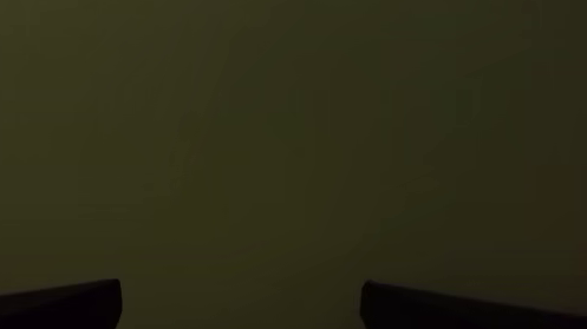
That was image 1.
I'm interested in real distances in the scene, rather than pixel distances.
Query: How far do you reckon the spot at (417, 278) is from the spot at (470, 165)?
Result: approximately 0.175 m
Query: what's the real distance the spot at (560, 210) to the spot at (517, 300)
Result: approximately 0.160 m
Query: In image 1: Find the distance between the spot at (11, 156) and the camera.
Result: approximately 0.477 m
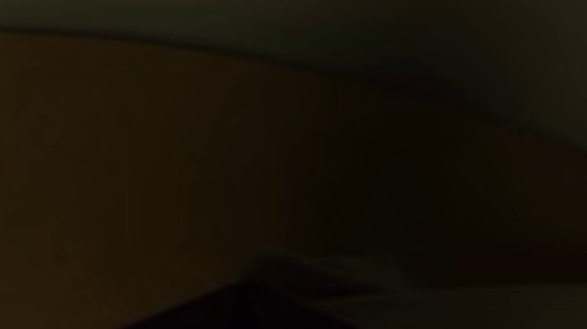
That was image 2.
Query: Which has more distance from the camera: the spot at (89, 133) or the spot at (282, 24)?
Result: the spot at (282, 24)
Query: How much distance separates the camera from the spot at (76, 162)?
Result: approximately 0.200 m
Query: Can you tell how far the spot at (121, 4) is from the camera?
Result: approximately 0.251 m
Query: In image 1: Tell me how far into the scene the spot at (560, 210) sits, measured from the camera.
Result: approximately 0.555 m
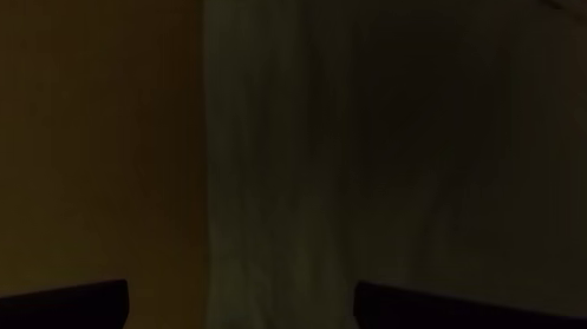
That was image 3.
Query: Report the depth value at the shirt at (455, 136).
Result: approximately 0.262 m
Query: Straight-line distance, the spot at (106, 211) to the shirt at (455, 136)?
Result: approximately 0.220 m
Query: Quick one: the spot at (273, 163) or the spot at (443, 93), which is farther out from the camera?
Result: the spot at (443, 93)
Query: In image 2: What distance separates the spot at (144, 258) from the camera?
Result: approximately 0.185 m
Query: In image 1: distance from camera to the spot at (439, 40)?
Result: approximately 0.499 m
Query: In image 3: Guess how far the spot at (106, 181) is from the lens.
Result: approximately 0.195 m
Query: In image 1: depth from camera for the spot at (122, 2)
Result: approximately 0.458 m
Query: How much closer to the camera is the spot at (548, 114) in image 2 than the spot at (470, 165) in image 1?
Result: 0.174 m
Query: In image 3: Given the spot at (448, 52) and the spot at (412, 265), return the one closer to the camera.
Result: the spot at (412, 265)
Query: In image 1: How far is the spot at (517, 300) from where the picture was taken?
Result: approximately 0.573 m
